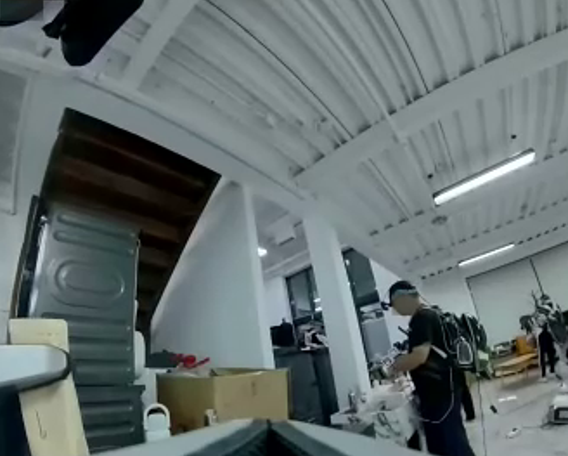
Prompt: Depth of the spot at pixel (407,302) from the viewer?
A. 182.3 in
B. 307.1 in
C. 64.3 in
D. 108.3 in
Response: C

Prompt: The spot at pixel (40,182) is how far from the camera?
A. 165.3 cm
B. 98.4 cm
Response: A

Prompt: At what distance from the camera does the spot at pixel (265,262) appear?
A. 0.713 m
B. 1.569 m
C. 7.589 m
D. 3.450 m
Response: C

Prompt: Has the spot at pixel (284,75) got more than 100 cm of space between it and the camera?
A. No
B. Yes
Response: B

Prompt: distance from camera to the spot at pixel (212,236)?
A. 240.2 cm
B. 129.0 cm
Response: A

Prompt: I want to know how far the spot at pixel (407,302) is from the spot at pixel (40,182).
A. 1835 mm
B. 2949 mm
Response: B

